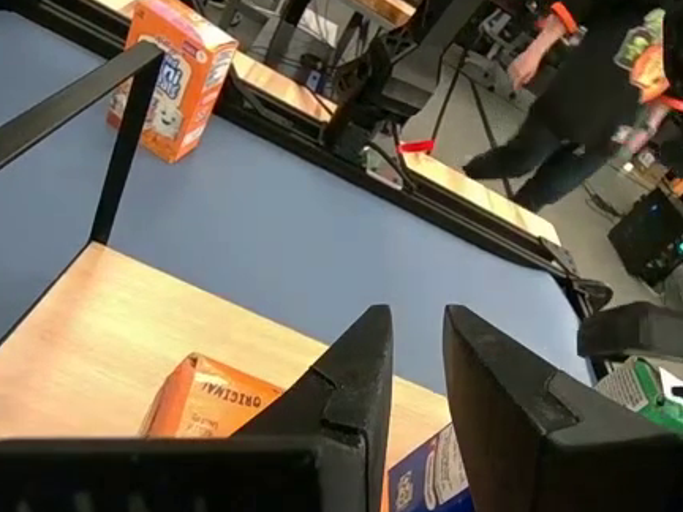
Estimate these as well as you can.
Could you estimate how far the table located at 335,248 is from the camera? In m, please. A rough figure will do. Roughly 0.52 metres.
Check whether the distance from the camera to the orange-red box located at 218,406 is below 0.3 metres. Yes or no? yes
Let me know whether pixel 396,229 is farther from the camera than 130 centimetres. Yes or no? no
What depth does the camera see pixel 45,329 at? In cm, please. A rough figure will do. Pixel 45,329 sits about 27 centimetres away.
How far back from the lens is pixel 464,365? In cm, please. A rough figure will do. That's 9 centimetres.
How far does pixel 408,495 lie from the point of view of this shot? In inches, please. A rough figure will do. I'd say 9 inches.
